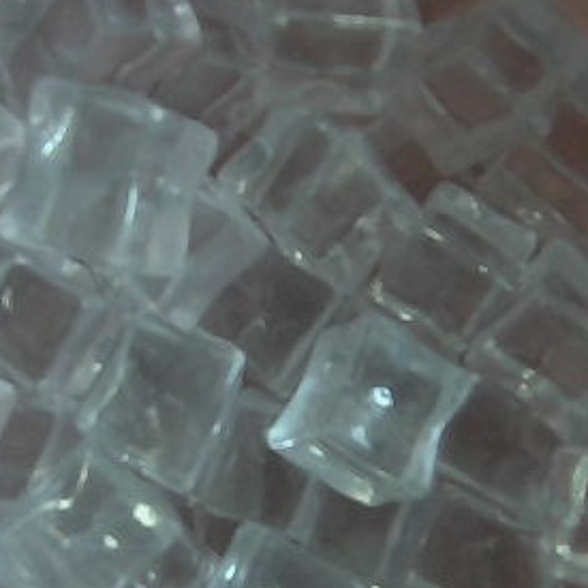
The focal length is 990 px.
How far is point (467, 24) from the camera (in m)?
0.158
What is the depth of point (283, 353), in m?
0.167
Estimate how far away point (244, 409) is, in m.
0.165
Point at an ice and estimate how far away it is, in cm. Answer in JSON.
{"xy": [107, 176], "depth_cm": 14.6}
